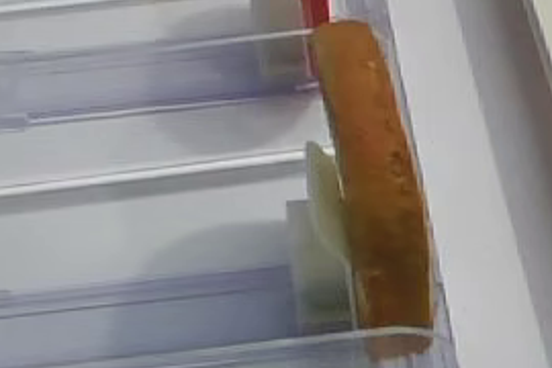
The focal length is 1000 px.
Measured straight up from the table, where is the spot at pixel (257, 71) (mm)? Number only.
0
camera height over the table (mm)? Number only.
278
